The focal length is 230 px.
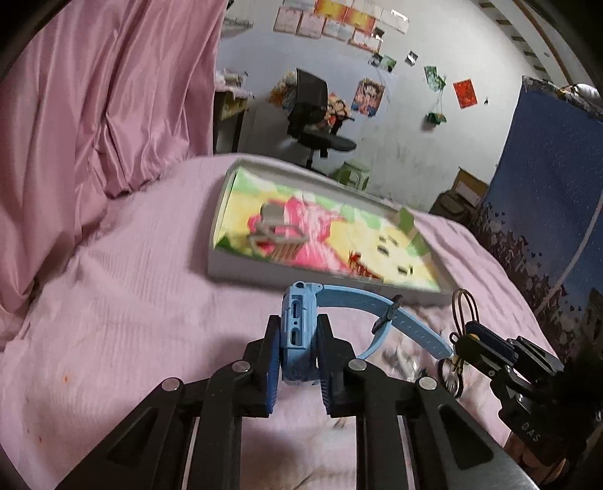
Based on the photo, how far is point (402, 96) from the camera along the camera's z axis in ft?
5.28

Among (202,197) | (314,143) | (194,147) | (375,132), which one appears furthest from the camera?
(375,132)

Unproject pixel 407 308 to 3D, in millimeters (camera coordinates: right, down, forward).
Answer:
(135, 56, 260)

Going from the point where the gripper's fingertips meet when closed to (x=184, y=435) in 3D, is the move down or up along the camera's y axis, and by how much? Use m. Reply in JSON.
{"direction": "down", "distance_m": 0.021}

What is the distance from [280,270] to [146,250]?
0.13m

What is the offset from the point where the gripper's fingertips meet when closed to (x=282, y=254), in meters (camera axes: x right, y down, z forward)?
(-0.015, -0.042, 0.098)

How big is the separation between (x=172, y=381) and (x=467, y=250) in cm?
68.4

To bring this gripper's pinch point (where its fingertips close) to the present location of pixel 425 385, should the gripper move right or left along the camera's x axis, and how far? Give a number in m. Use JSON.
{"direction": "right", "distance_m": 0.043}

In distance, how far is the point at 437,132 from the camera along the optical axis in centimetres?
182.9

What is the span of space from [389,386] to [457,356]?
141 millimetres

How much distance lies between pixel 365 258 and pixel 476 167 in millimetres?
2991

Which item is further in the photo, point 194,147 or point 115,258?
point 194,147

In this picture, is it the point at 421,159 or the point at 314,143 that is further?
the point at 421,159

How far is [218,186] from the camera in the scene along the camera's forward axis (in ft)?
1.10

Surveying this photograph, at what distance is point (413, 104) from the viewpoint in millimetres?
1649

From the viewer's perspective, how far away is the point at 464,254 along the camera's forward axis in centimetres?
45.8

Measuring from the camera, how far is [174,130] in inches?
26.12

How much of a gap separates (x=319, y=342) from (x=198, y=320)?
0.10 m

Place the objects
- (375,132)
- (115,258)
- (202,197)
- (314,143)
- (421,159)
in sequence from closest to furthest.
(115,258), (202,197), (314,143), (375,132), (421,159)

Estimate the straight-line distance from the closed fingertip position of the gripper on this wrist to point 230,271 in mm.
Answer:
88

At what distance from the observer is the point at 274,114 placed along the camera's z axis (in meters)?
1.69

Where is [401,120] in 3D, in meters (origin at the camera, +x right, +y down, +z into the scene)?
(0.995, -1.376, 1.768)

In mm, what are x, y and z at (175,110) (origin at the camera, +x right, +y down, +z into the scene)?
(-453, -564, 632)

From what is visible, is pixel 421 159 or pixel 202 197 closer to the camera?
pixel 202 197

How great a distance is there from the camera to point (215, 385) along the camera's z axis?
0.06 metres

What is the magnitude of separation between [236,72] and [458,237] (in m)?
1.98

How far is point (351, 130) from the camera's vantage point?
1.84 metres
